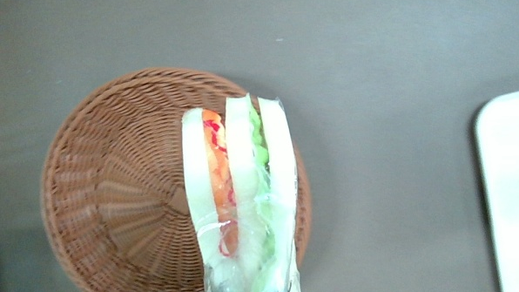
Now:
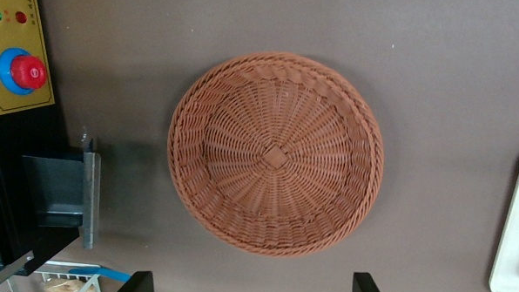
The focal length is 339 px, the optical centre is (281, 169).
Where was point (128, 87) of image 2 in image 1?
[1, 165]
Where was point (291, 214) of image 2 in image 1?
hidden
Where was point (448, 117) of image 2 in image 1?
[369, 101]
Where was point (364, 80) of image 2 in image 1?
[261, 85]
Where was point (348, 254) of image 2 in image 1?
out of view
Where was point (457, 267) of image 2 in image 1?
[455, 286]
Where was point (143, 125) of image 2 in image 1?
[27, 206]
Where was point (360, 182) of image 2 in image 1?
hidden
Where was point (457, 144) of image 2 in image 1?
[392, 129]
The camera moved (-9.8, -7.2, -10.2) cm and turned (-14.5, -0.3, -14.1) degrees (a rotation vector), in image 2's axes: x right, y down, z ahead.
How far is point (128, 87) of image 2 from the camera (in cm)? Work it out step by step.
In image 1: (1, 165)
Lens distortion: small
Without the rotation = (1, 165) rotated by (14.5, 0.3, 14.1) degrees = (7, 5)
Shift in x = 7 − 128 = -121 px
Pixels from centre = 7 − 281 = -274 px
Depth = (focal length × move right − pixels from centre × move ahead) ÷ shift = (339 × (-9.8) − (-274) × (-10.2)) ÷ (-121) = (-3322.2 − 2794.8) ÷ (-121) = -6117 ÷ (-121) = 50.6 cm
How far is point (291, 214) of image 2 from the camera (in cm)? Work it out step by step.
In image 1: hidden, so can't triangulate
Depth by eye ≈ 52.8 cm
